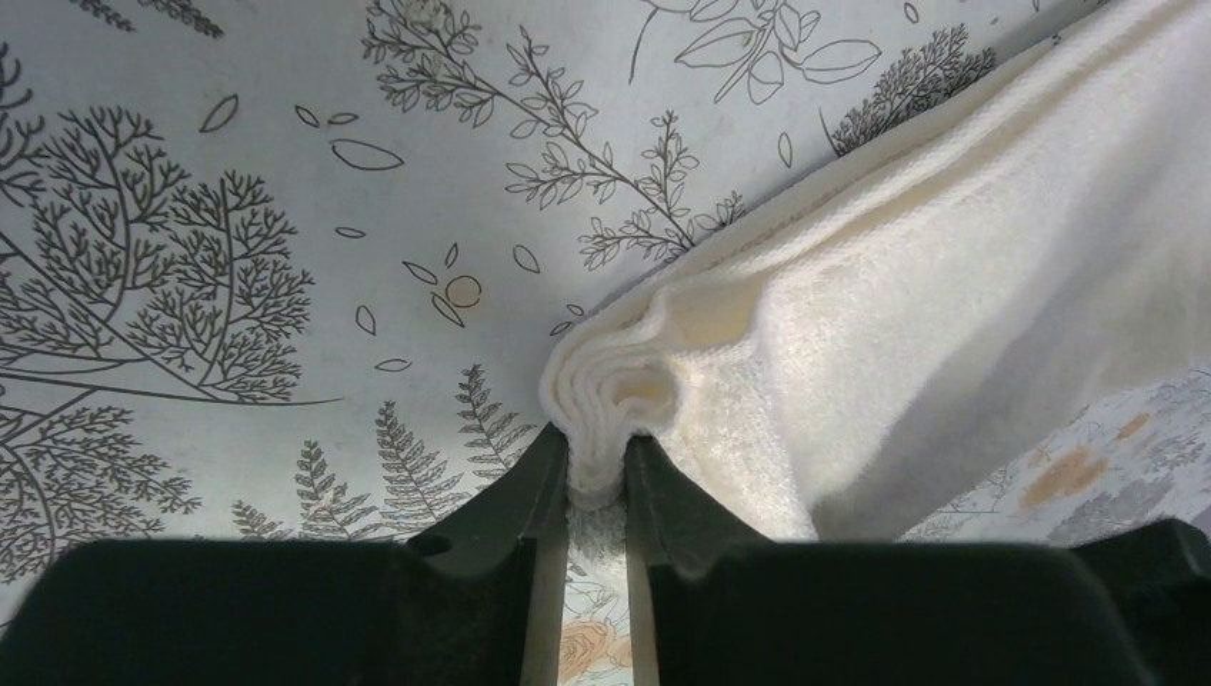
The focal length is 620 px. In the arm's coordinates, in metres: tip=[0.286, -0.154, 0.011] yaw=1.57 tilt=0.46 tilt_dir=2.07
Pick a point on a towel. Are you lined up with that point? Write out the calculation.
Towel: at (960, 286)
Where the gripper would land: (584, 406)
Gap right in the picture ≈ 0.100 m
Gap up in the picture ≈ 0.022 m
Picture right, in the arm's axes = (cos(yaw), sin(yaw)) = (cos(1.57), sin(1.57)) = (0.001, 1.000)
Picture up, in the arm's axes = (-sin(yaw), cos(yaw)) = (-1.000, 0.001)
Move = gap right * picture right + gap up * picture up = 0.100 * (0.001, 1.000) + 0.022 * (-1.000, 0.001) = (-0.022, 0.100) m
New position = tip + move = (0.286, -0.154) + (-0.022, 0.100) = (0.264, -0.054) m
Distance to move = sqrt((-0.022)^2 + 0.100^2) = 0.102 m
Lined up (within 0.02 m)? 0.102 >= 0.02, so no
